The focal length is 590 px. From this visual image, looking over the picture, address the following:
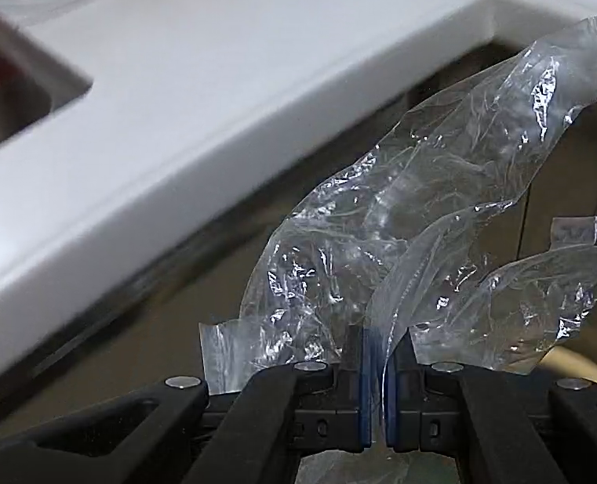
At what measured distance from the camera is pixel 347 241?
168 mm

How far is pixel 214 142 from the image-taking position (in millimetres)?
270

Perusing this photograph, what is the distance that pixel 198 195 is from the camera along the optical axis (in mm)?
273

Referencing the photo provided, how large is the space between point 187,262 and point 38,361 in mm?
94

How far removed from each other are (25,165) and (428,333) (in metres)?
0.23

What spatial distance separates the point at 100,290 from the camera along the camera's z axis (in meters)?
0.26

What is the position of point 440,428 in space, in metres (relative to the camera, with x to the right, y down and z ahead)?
(0.024, 0.033, 0.096)

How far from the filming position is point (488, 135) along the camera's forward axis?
0.543ft

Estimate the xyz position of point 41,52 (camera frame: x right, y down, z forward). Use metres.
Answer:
(-0.201, -0.139, 0.401)

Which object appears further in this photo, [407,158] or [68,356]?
[68,356]

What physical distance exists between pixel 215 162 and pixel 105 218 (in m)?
0.06

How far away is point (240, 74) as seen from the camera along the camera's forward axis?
12.31 inches

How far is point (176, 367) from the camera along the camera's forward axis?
327 mm

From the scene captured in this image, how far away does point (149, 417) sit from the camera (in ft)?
0.28

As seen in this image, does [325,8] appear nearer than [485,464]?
No

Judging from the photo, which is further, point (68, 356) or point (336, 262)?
point (68, 356)

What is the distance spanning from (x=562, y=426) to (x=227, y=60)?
293 mm

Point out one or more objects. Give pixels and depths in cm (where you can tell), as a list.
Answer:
- white L-shaped counter (235,5): 39.0 cm
- crumpled clear plastic wrapper (431,209)
